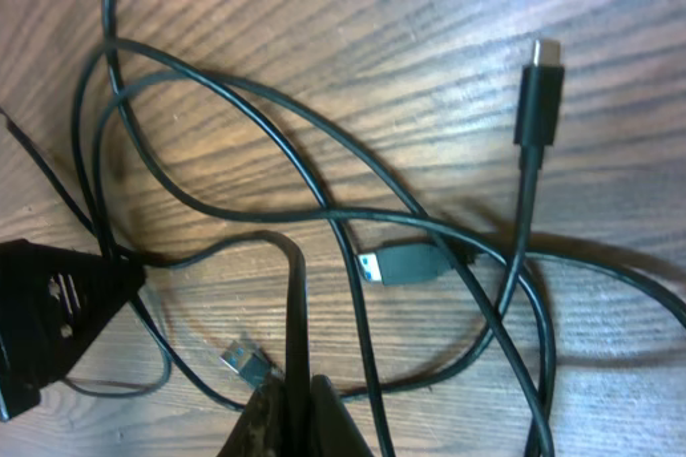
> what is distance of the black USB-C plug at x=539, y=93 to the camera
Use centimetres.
It's about 12.4 centimetres away.
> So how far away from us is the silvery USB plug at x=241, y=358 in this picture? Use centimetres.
The depth is 24.2 centimetres.
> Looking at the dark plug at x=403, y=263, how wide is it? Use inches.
About 0.7 inches across.
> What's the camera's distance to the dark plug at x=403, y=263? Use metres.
0.167 metres.
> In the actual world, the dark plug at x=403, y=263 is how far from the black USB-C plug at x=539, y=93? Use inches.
I get 2.9 inches.
